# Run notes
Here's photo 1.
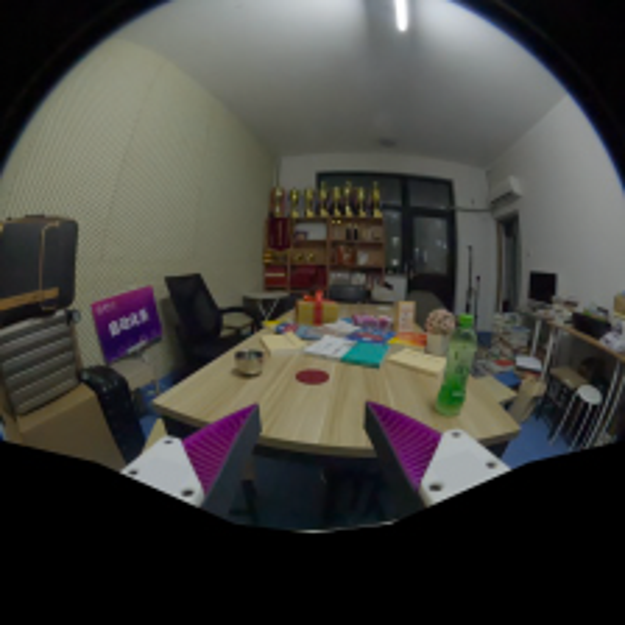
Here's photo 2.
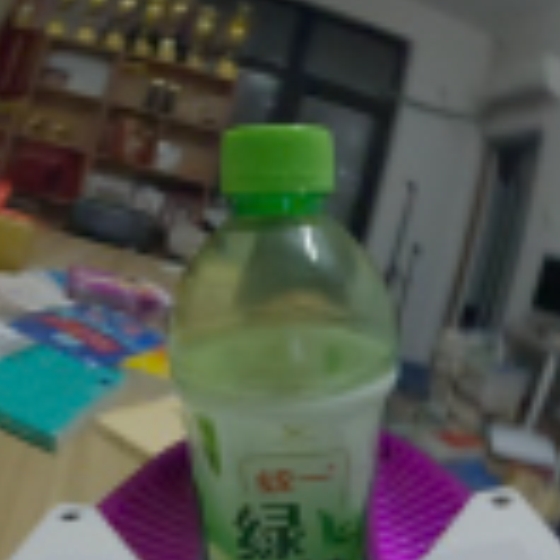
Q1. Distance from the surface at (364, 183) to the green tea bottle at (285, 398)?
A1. The distance is about 12 ft.

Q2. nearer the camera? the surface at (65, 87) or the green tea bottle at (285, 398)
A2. The green tea bottle at (285, 398) is closest.

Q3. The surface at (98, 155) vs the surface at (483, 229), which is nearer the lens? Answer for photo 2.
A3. The surface at (98, 155) is the nearer one.

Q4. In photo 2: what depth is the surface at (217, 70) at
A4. Depth: 10 ft.

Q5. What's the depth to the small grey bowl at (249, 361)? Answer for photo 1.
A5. 2 ft, roughly.

